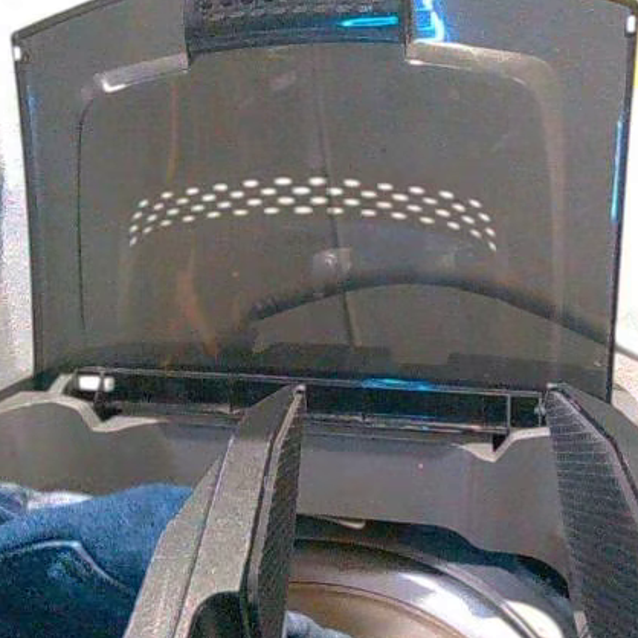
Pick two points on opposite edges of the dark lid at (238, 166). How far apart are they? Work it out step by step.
True size ≈ 41.9 cm
Edges: (27, 157), (621, 185)
Apparent size = √((621 - 27)² + (185 - 157)²) = 595 px
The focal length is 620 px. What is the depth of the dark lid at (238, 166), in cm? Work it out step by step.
Depth = focal length × true size / apparent size = 620 × 41.9 / 595 = 43.7 cm
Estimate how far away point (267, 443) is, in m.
0.09
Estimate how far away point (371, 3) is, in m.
0.38
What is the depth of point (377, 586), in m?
0.46
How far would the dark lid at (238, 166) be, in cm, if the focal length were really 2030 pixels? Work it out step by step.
Depth = focal length × true size / apparent size = 2030 × 41.9 / 595 = 143.0 cm
